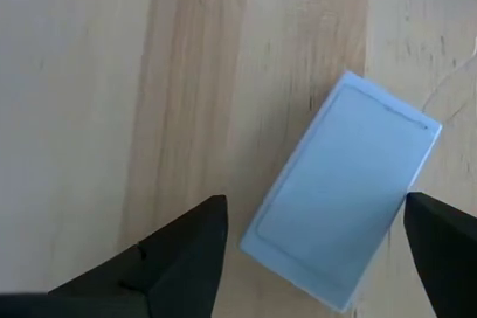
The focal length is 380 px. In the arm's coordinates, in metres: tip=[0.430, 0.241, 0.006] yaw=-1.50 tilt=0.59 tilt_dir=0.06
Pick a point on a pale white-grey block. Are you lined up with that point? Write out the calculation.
Pale white-grey block: pixel (344, 189)
Going straight down, the gripper lands at: (327, 216)
Offset right in the picture: about 0.005 m
Offset up in the picture: about 0.008 m
Picture right, in the arm's axes = (cos(yaw), sin(yaw)) = (cos(-1.50), sin(-1.50)) = (0.071, -0.997)
Picture up, in the arm's axes = (-sin(yaw), cos(yaw)) = (0.997, 0.071)
Move = offset right * picture right + offset up * picture up = 0.005 * (0.071, -0.997) + 0.008 * (0.997, 0.071) = (0.008, -0.004) m
Target = tip + move = (0.430, 0.241) + (0.008, -0.004) = (0.438, 0.237) m
Length of the move = sqrt(0.008^2 + (-0.004)^2) = 0.009 m
Lined up (within 0.02 m)? 0.009 < 0.02, so yes
